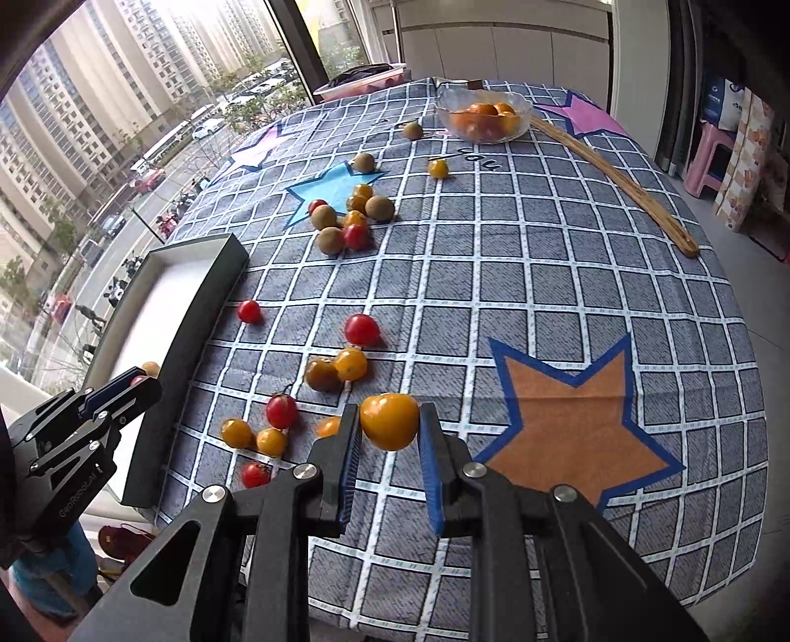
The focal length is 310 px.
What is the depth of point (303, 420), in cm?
19.8
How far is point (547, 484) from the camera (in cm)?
14.0
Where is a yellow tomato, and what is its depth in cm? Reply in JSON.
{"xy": [390, 420], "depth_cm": 10.5}
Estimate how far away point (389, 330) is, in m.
0.21
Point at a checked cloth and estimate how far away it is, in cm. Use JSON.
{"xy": [543, 276], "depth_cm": 20.4}
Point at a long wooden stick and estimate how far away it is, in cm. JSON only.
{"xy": [617, 177], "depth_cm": 22.7}
